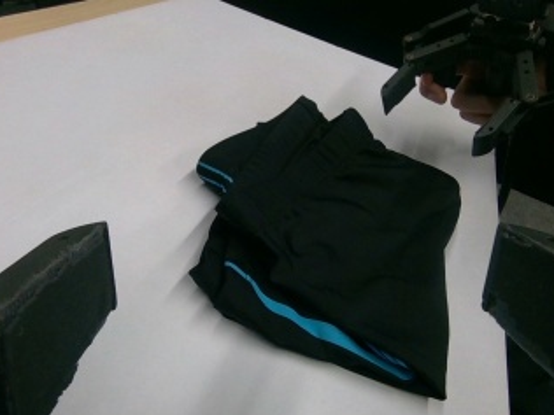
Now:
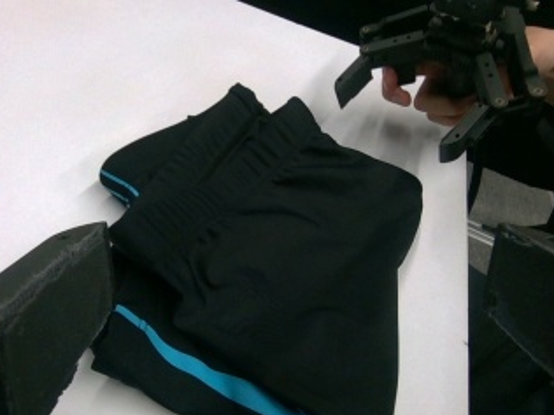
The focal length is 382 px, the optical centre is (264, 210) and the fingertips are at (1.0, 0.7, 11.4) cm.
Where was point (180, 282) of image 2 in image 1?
[275, 246]
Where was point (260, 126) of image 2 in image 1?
[322, 132]
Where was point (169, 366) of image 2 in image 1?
[269, 311]
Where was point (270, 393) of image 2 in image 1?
[350, 334]
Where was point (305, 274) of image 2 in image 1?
[367, 250]
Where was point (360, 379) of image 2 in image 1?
[419, 328]
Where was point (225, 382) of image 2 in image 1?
[312, 325]
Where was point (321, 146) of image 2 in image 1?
[374, 149]
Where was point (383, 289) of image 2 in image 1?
[431, 266]
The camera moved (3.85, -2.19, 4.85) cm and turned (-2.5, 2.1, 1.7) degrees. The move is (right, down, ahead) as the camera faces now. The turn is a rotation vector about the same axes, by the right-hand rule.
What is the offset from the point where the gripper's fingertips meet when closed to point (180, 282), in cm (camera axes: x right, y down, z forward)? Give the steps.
Match in image 1: (275, 246)
Lens distortion: small
With the camera's turn undone = (275, 246) rotated by (2.5, -2.1, -1.7) degrees = (262, 229)
Parallax in x = 262 − 180 = 82 px
Pixels from centre = 262 − 264 = -2 px
Depth = (focal length × move right − pixels from centre × move ahead) / parallax = (382 × 3.85 − (-2) × 4.85) / 82 = (1470.7 − (-9.7)) / 82 = 1480.4 / 82 = 18.1 cm
Right of the camera = (x − centre x) × depth / focal length = (180 − 264) × 18.1 / 382 = -4.0 cm
Down from the camera = (y − centre y) × depth / focal length = (282 − 210) × 18.1 / 382 = 3.4 cm
From the fingertips = (right, down, depth) − fingertips = (-4.0, 3.4, 18.1) − (1.0, 0.7, 11.4) = (-5.0, 2.7, 6.7) cm
Is that point where the fingertips would close? no
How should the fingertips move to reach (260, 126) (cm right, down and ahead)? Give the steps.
Match in image 1: (322, 132)
Lens distortion: small
With the camera's turn undone = (322, 132) rotated by (2.5, -2.1, -1.7) degrees = (306, 113)
Parallax in x = 306 − 260 = 46 px
Pixels from centre = 306 − 264 = 42 px
Depth = (focal length × move right − pixels from centre × move ahead) / parallax = (382 × 3.85 − 42 × 4.85) / 46 = (1470.7 − 203.7) / 46 = 1267 / 46 = 27.5 cm
Right of the camera = (x − centre x) × depth / focal length = (260 − 264) × 27.5 / 382 = -0.3 cm
Down from the camera = (y − centre y) × depth / focal length = (126 − 210) × 27.5 / 382 = -6.0 cm
From the fingertips = (right, down, depth) − fingertips = (-0.3, -6.0, 27.5) − (1.0, 0.7, 11.4) = (-1.3, -6.7, 16.1) cm
Is that point where the fingertips would close? no
